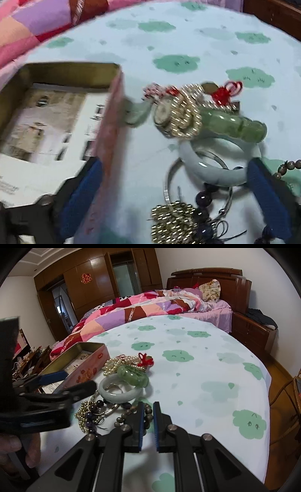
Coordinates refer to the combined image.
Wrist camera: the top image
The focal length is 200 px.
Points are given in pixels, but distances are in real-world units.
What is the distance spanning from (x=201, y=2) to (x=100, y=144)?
1.121m

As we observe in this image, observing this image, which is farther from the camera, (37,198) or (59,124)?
(59,124)

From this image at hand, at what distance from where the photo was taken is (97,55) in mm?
299

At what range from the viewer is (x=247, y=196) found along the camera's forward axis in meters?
0.150

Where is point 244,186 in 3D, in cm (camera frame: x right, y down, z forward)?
(8.2, 6.0, 15.6)

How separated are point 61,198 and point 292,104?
0.263 meters

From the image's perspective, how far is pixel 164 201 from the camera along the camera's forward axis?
0.514 ft

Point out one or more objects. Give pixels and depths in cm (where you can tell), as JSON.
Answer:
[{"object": "green jade bangle", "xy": [233, 126]}, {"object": "open pink tin box", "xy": [37, 127], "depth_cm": 20.7}, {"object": "white jade bangle", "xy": [217, 169]}, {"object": "gold bead chain", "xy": [178, 233]}]

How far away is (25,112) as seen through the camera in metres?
0.222

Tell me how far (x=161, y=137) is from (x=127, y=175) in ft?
0.173

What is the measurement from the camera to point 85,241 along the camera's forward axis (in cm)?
11.3

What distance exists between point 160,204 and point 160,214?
0.012 m

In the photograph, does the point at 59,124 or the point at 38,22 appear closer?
the point at 59,124

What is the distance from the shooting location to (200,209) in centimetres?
13.9

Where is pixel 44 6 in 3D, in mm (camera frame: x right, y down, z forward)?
(-461, -463, 634)

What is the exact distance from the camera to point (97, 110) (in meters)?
0.221

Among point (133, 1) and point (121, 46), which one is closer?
point (121, 46)

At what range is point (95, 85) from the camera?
240mm
